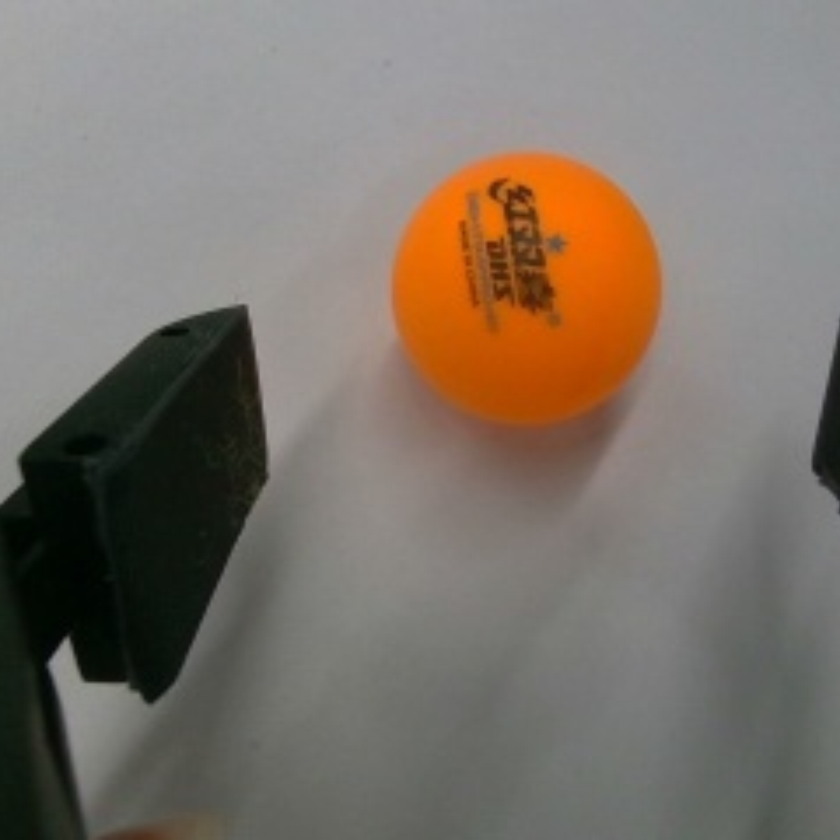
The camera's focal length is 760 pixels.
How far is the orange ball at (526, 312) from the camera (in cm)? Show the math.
Actual span ≈ 3.7 cm
Edges: (526, 155), (526, 421)
Span in the image = 421 - 155 = 266 px
Distance = focal length * actual span / span in the image = 760 * 3.7 / 266 = 10.6 cm
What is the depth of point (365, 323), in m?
0.132
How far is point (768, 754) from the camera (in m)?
0.116
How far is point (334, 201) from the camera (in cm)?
14.1
